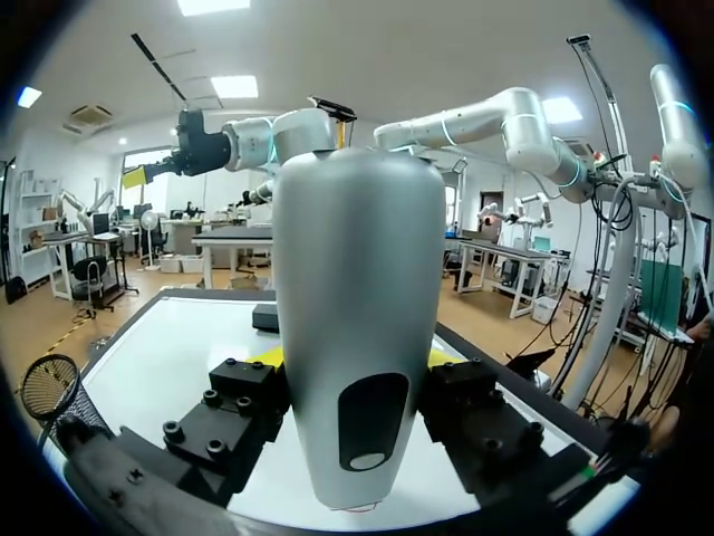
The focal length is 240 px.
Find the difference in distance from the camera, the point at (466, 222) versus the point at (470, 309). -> Looks like 2.84 meters.
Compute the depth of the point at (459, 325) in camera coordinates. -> Close to 2.16 meters.
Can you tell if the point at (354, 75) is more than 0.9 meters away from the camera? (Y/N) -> Y
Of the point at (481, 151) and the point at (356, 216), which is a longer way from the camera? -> The point at (481, 151), it's more distant.
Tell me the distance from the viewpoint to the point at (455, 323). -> The depth is 2.21 meters.
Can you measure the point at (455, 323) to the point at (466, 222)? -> 4.00 meters
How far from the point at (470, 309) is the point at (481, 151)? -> Best guess: 3.61 meters.
